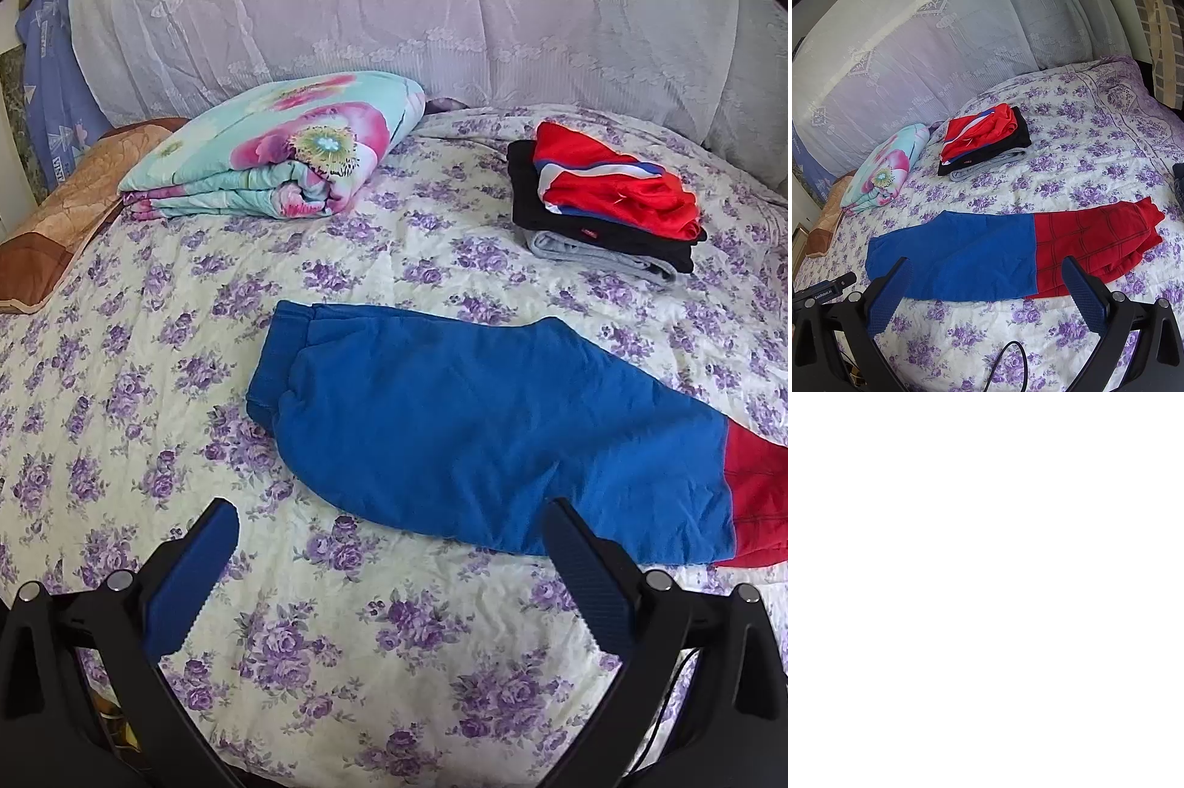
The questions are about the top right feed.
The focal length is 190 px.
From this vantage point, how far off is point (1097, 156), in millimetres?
About 385mm

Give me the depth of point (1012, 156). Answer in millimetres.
About 516mm

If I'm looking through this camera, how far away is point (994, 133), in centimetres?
About 44.0cm

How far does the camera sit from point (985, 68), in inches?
About 23.7in

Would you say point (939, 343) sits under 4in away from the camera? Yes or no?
No

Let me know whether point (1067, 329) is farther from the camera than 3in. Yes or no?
Yes

